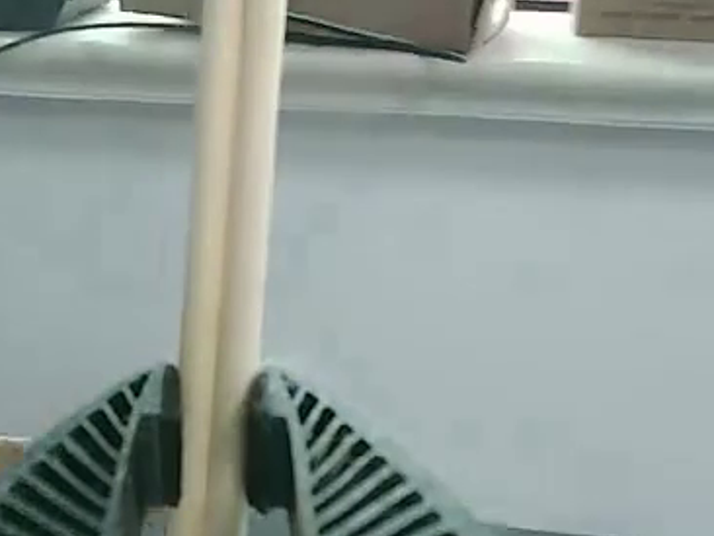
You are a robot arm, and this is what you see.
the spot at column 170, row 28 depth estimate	0.451 metres
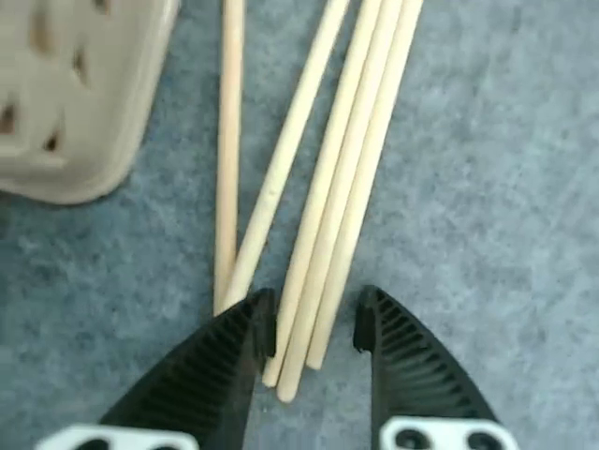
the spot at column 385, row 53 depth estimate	0.123 metres
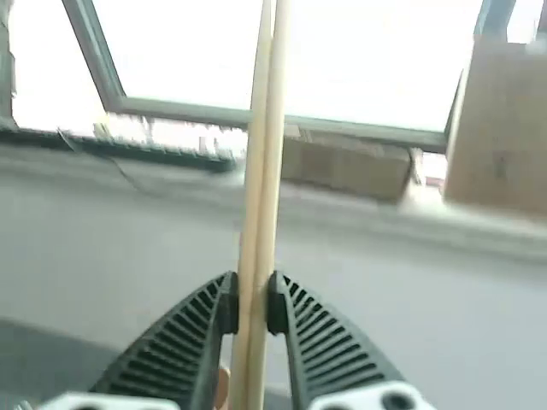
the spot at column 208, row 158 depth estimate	0.495 metres
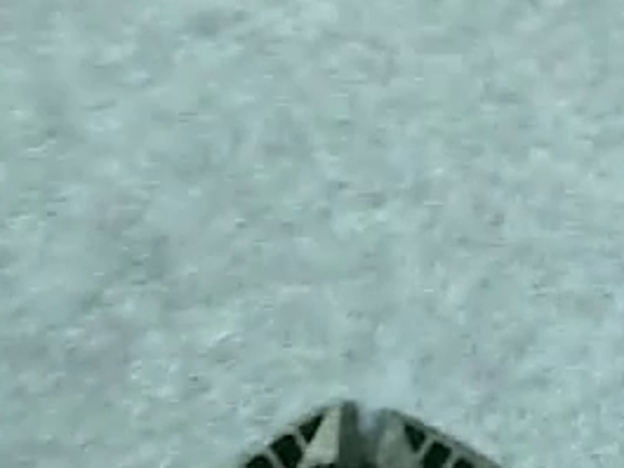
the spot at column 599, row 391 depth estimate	0.306 metres
